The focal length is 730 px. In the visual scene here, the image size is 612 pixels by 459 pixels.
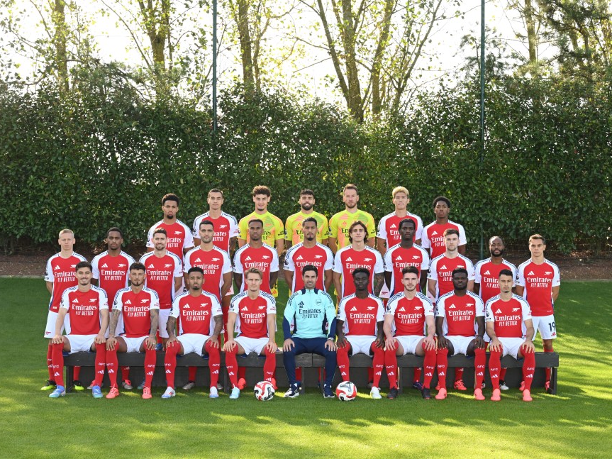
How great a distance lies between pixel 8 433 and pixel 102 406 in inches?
43.3

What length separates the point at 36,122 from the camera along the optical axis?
13.6m

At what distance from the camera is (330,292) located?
12.8 metres

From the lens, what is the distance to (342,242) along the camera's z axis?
9.52 m

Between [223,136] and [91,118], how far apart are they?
96.2 inches

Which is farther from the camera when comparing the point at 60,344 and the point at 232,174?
the point at 232,174

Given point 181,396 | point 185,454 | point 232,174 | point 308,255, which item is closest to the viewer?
point 185,454

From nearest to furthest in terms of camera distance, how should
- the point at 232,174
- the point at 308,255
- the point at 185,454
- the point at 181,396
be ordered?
the point at 185,454 < the point at 181,396 < the point at 308,255 < the point at 232,174

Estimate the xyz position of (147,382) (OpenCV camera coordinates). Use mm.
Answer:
(-1593, 1529, 7324)

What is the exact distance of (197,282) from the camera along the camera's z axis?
7.64 metres

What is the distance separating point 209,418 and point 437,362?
2459 mm

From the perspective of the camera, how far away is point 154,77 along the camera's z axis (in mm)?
14039

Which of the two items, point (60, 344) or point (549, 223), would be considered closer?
point (60, 344)

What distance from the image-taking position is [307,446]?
5.58 meters

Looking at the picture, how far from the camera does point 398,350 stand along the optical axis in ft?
24.8

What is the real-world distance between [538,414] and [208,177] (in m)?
8.24

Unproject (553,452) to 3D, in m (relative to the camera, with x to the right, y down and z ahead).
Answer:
(1.85, 1.66, 5.46)

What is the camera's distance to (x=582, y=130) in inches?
537

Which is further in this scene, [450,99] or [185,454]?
[450,99]

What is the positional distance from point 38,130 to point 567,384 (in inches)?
402

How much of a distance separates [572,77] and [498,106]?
6.61ft

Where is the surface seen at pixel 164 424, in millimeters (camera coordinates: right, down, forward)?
(-1198, 1647, 6169)

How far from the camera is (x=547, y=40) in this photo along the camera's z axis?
15856mm
